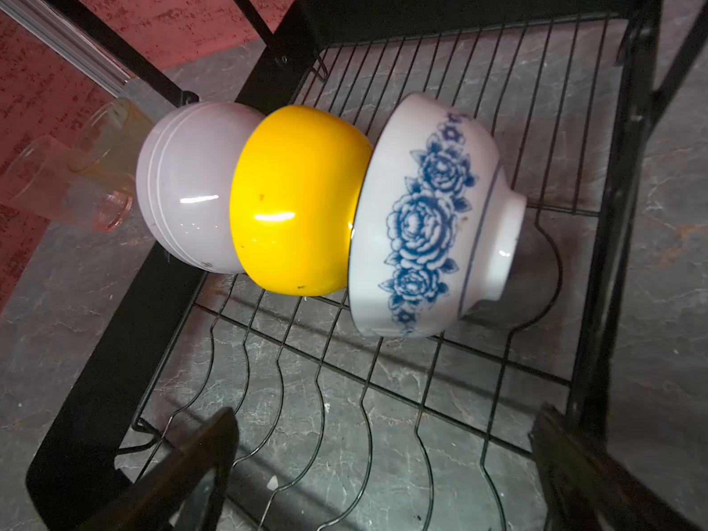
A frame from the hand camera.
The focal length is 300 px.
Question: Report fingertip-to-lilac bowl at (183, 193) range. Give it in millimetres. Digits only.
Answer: 158

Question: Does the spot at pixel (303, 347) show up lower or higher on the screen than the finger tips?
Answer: higher

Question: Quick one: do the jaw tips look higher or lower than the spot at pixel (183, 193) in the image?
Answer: lower

